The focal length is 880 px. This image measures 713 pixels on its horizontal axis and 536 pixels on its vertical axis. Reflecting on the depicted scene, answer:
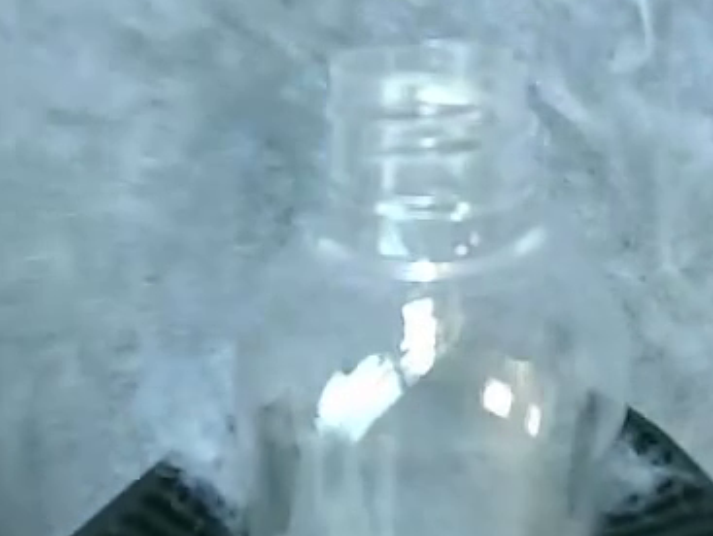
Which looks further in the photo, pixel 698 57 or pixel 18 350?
pixel 18 350

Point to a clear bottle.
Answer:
(416, 391)

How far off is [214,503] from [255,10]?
0.216 ft

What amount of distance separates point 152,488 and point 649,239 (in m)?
0.077

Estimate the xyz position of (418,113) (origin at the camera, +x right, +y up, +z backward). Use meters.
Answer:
(0.008, 0.021, -0.119)

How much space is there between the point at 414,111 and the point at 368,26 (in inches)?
0.53

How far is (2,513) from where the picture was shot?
6.33 inches

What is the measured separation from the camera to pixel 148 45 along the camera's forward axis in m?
0.125

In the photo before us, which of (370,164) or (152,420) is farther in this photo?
(152,420)

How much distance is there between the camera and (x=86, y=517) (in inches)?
6.25

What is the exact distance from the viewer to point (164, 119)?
0.129 metres

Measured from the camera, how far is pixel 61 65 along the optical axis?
0.417 ft

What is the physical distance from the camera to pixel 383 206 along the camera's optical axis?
12.2 cm

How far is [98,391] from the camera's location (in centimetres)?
14.8

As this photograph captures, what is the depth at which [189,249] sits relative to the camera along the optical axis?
5.37 inches

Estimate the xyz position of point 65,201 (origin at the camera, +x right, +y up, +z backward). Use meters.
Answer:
(-0.045, 0.010, -0.135)

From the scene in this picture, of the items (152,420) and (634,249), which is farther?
(152,420)
